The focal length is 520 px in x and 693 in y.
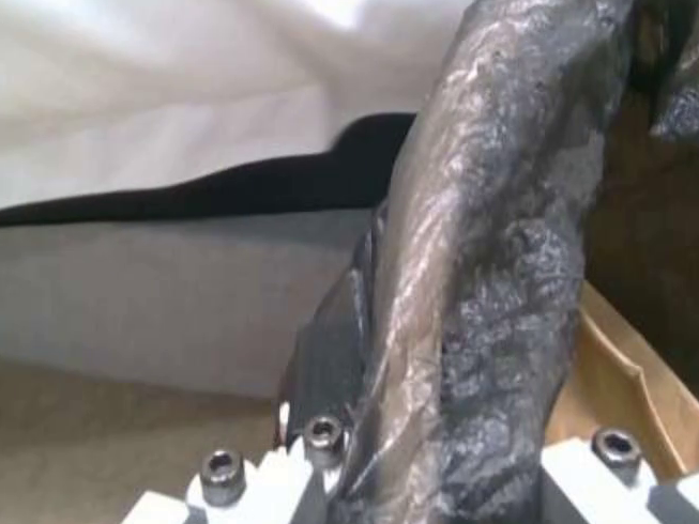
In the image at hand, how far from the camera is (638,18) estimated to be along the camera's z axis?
139mm

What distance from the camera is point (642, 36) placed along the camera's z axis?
0.14 metres

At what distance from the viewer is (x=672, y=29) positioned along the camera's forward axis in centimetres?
14.3

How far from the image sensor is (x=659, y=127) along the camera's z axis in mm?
156
